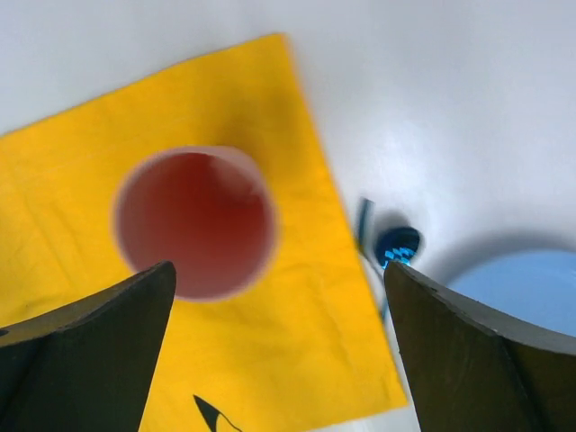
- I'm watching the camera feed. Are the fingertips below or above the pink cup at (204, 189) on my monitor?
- Below.
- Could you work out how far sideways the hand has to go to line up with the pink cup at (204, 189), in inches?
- Left 2.6 in.
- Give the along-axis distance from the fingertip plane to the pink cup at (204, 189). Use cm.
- 13.0 cm.
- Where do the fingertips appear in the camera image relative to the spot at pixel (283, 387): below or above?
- Above.
